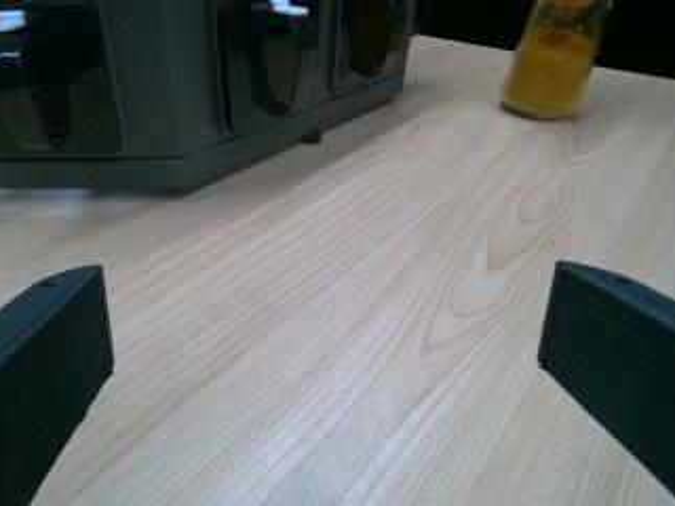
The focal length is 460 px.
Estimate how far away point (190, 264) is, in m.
0.24
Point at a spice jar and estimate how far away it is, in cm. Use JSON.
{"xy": [557, 57], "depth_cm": 37.1}
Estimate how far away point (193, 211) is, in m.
0.28
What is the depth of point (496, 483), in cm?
15.0
